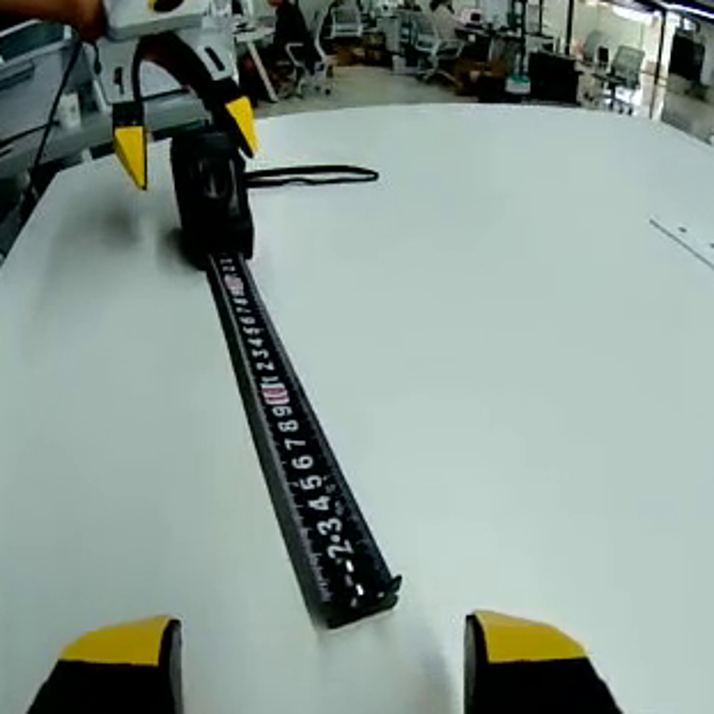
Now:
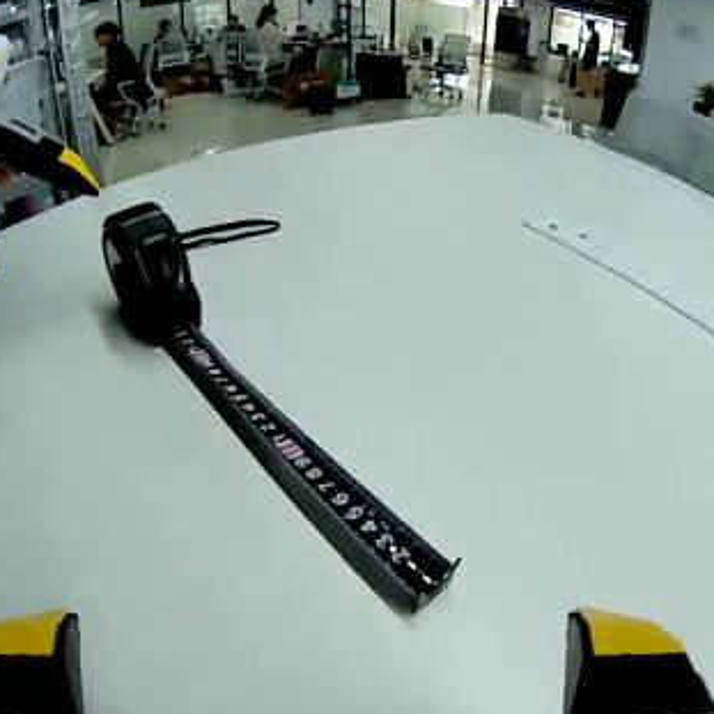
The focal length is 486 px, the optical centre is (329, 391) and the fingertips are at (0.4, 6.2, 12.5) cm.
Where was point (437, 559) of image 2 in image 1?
[379, 569]
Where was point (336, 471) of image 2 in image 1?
[313, 429]
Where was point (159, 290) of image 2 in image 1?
[211, 211]
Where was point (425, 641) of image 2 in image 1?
[336, 660]
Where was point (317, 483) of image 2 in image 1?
[286, 438]
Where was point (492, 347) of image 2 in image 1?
[570, 337]
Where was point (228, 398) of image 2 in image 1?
[239, 329]
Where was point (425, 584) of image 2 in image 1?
[355, 594]
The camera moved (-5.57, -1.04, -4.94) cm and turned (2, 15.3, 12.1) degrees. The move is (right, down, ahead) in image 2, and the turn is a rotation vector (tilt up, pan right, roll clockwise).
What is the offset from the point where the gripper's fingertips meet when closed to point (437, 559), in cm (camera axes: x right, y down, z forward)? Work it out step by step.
Match in image 1: (379, 569)
Lens distortion: small
With the camera's turn undone = (379, 569) rotated by (-2, -15.3, -12.1) degrees = (288, 587)
Disparity in x = 288 - 437 = -149 px
Pixels from centre = 288 - 329 = -41 px
Depth = (focal length · move right - pixels from centre · move ahead) / disparity = (486 · (-5.57) - (-41) · (-4.94)) / (-149) = (-2707.02 - 202.54) / (-149) = -2909.56 / (-149) = 19.5 cm
Right of the camera ≈ 4.6 cm
Down from the camera ≈ 7.2 cm
Offset = (right, down, depth) - fingertips = (4.6, 7.2, 19.5) - (0.4, 6.2, 12.5) = (4.2, 1.0, 7.0) cm
If I closed now, would that point be between the fingertips? no
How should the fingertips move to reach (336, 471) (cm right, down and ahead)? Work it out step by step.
Match in image 1: (313, 429)
Lens distortion: small
With the camera's turn undone = (313, 429) rotated by (-2, -15.3, -12.1) degrees = (190, 465)
Disparity in x = 190 - 336 = -146 px
Pixels from centre = 190 - 329 = -139 px
Depth = (focal length · move right - pixels from centre · move ahead) / disparity = (486 · (-5.57) - (-139) · (-4.94)) / (-146) = (-2707.02 - 686.66) / (-146) = -3393.68 / (-146) = 23.2 cm
Right of the camera = (x - centre x) · depth / focal length = (336 - 329) · 23.2 / 486 = 0.3 cm
Down from the camera = (y - centre y) · depth / focal length = (471 - 391) · 23.2 / 486 = 3.8 cm
Offset = (right, down, depth) - fingertips = (0.3, 3.8, 23.2) - (0.4, 6.2, 12.5) = (-0.1, -2.4, 10.7) cm
If I closed now, would that point be between the fingertips? no
